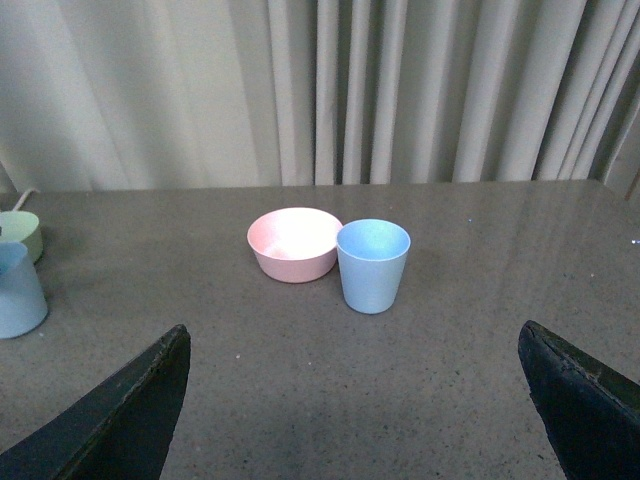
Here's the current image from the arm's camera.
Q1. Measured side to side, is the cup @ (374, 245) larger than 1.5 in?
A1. yes

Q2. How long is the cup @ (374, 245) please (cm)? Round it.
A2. Roughly 10 cm at its longest.

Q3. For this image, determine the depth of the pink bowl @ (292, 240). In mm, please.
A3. Depth: 550 mm.

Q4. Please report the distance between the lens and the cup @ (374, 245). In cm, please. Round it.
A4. 46 cm.

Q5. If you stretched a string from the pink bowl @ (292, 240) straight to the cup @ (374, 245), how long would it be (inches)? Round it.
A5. Best guess: 5 in.

